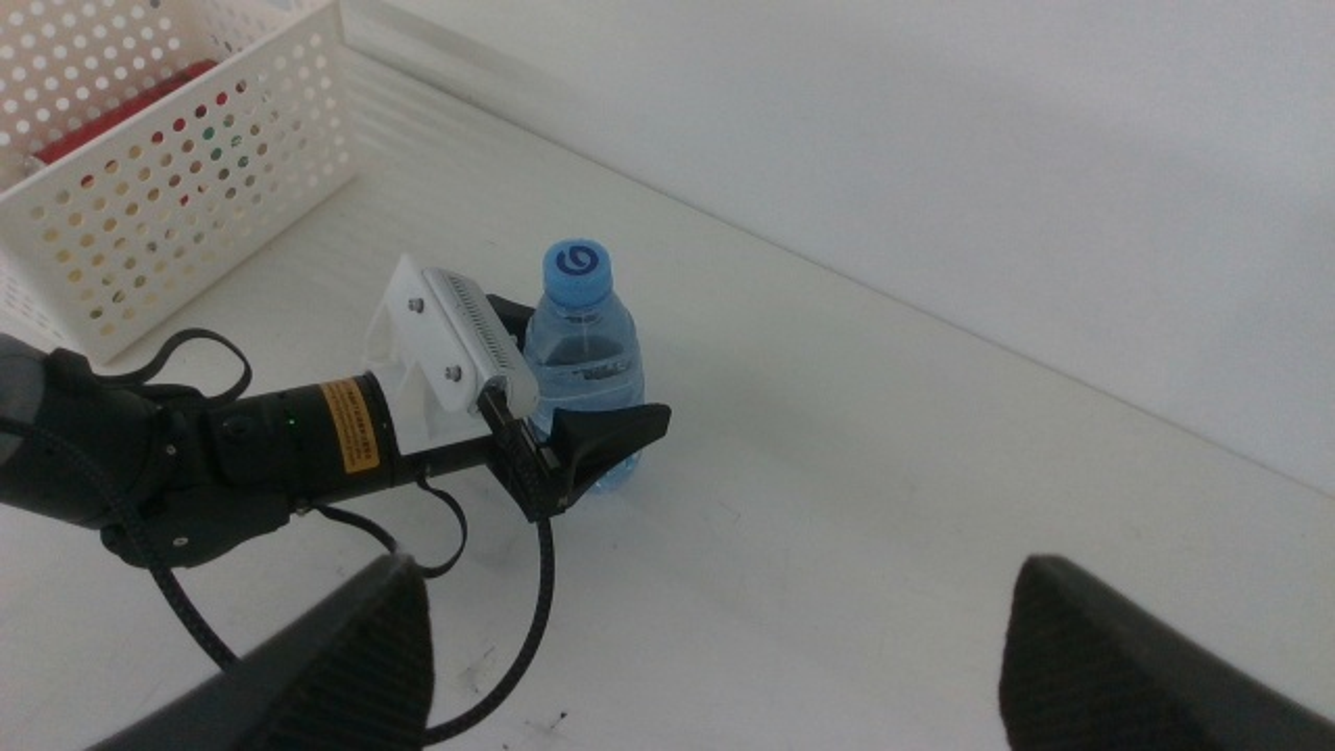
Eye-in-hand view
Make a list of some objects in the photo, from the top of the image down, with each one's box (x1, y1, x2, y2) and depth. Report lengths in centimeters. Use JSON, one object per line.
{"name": "white perforated plastic basket", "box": [0, 0, 353, 361], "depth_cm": 54.9}
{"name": "red object", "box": [33, 60, 217, 165], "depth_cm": 66.6}

